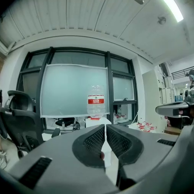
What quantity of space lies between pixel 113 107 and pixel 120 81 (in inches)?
30.31

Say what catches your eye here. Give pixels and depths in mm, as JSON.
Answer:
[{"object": "dispenser", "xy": [96, 122], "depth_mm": 635}]

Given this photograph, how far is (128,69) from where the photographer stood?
1.675 meters

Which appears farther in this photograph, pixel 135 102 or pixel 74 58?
pixel 135 102

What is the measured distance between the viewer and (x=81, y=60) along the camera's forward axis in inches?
52.65

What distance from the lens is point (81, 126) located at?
52.70 inches

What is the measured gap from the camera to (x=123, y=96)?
1473 millimetres

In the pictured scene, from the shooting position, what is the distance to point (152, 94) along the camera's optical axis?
102.4 centimetres

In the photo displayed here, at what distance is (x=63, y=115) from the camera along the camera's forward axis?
1115 millimetres

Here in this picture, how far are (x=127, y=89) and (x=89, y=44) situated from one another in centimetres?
162.6

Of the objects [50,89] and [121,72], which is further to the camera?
[121,72]

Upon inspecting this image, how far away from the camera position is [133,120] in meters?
1.544

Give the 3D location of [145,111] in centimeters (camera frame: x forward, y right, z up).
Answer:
(120.1, 129.3, -39.1)

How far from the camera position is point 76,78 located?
4.041 feet

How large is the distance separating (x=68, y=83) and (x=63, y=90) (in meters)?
0.177

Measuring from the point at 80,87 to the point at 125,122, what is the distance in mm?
1541

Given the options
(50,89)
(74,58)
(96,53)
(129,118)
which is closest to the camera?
(50,89)

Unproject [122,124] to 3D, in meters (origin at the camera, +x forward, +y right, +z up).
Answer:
(1.373, 0.690, -0.766)
